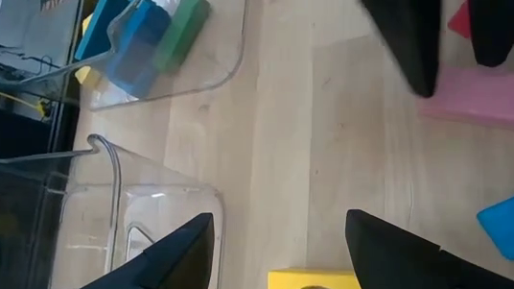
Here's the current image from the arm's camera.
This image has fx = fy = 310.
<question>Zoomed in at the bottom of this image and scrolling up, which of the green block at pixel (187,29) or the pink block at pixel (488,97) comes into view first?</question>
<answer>The pink block.</answer>
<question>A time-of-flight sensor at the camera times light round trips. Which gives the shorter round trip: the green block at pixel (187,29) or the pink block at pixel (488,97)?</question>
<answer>The pink block.</answer>
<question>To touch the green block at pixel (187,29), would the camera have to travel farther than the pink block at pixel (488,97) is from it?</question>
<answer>Yes.</answer>
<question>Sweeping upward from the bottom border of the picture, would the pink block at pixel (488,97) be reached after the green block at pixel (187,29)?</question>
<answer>No.</answer>
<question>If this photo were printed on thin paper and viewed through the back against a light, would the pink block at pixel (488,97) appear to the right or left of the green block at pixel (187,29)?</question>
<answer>Left.</answer>
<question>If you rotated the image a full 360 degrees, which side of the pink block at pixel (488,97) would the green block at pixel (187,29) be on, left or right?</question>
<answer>Left.</answer>
